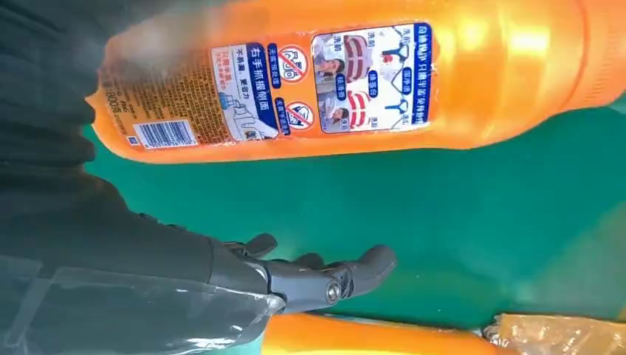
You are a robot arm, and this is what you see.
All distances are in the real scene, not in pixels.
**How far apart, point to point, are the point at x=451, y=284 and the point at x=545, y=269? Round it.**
3 in

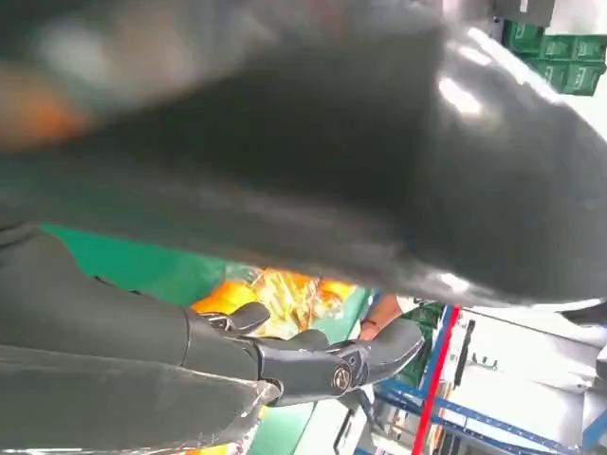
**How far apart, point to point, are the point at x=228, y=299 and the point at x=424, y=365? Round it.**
107 in

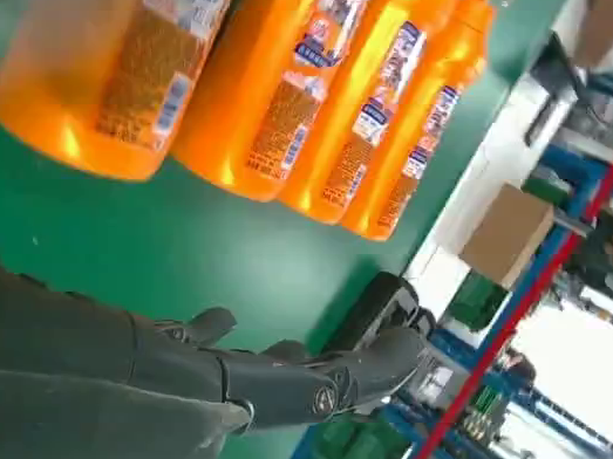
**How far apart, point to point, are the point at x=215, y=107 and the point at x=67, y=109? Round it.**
4 in

